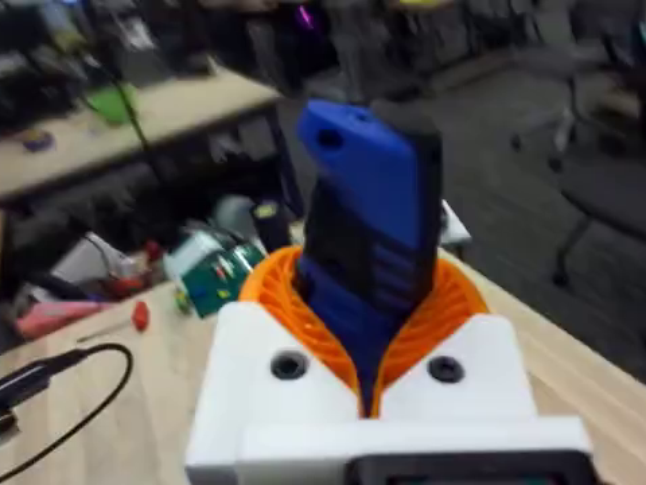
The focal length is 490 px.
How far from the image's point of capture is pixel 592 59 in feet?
8.719

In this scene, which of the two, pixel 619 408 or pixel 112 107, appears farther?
pixel 112 107

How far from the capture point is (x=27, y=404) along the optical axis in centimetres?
78.1

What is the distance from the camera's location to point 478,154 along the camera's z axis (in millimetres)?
3202

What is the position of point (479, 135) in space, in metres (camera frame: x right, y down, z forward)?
(1.116, -0.762, 3.429)

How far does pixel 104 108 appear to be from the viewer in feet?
7.914

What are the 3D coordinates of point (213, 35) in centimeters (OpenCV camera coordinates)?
(-131.8, -250.1, 599.7)

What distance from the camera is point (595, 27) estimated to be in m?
2.625

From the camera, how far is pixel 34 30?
4.762 meters

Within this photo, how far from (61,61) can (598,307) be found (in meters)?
5.225

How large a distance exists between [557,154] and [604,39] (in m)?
0.659

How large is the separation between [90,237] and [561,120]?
288.1 centimetres

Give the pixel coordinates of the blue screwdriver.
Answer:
[366, 231]

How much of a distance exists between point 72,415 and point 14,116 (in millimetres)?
2434

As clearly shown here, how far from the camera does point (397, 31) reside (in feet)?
15.555

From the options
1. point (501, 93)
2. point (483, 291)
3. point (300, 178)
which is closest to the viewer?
point (483, 291)

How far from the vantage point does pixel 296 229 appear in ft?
3.342

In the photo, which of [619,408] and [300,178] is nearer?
[619,408]
